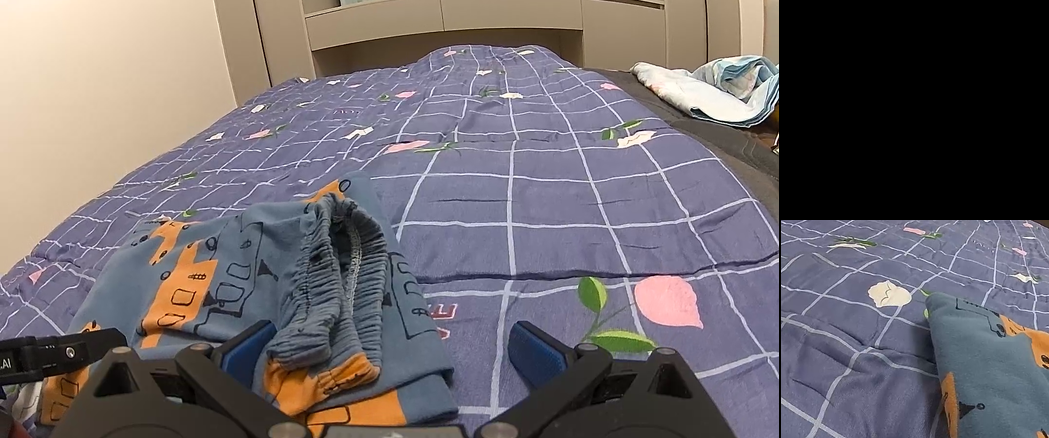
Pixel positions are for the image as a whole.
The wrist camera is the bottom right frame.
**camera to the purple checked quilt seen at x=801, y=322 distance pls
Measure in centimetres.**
21.8 centimetres

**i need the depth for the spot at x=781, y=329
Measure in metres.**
0.209 metres

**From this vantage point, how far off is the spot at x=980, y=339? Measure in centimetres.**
17.6 centimetres

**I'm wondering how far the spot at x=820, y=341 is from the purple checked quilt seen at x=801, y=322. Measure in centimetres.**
2.9 centimetres

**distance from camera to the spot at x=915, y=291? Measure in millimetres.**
306 millimetres

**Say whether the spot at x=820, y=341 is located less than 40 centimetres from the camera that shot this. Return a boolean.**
true

